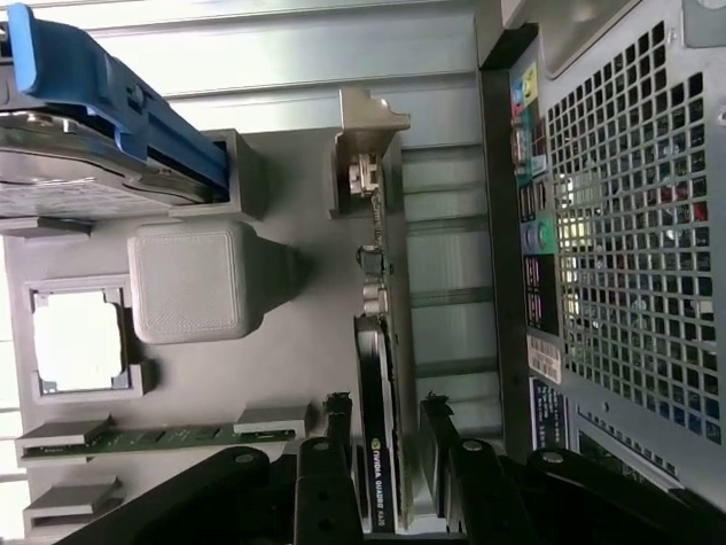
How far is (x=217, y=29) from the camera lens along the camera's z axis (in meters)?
0.25

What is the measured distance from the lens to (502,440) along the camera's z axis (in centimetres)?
24.4

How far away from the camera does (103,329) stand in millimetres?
229

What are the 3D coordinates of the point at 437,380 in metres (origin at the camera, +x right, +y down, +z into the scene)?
(0.042, 0.061, 0.253)

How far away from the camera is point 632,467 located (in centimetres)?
15.3

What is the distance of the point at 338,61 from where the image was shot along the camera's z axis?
0.816ft

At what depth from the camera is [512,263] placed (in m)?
0.23

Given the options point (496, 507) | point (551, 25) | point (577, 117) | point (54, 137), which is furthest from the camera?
point (551, 25)

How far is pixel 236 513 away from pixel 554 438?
19.7 cm

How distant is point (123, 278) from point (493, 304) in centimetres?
19.9

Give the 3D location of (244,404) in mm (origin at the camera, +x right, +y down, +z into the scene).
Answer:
(-65, 72, 246)

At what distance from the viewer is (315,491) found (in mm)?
84

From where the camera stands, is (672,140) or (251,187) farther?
(251,187)

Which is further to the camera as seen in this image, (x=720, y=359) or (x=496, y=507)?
(x=720, y=359)

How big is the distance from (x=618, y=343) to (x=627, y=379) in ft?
0.04

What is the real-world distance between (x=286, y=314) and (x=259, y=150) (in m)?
0.09

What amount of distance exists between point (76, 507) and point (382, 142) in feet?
0.76

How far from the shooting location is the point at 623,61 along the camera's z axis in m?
0.14

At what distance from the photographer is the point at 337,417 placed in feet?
0.43

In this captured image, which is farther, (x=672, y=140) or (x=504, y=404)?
(x=504, y=404)

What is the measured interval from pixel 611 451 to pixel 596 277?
67 mm

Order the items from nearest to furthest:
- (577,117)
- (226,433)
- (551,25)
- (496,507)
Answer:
(496,507)
(577,117)
(551,25)
(226,433)

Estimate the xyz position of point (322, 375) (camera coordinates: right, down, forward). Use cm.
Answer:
(-2.2, 5.7, 24.7)
